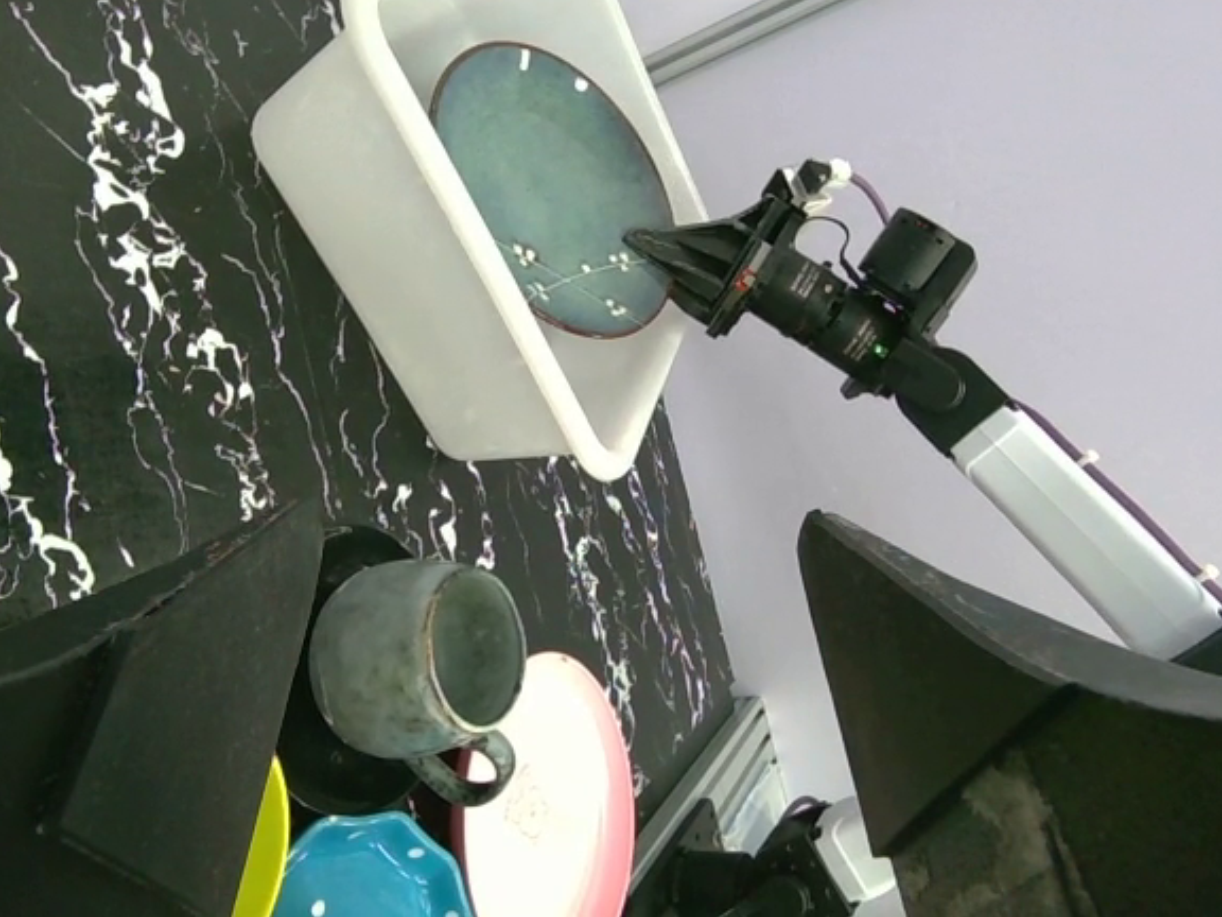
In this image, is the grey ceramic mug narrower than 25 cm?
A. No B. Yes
B
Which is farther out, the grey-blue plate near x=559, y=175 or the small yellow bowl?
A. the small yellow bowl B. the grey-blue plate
B
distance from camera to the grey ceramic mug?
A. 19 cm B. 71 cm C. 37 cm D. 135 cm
C
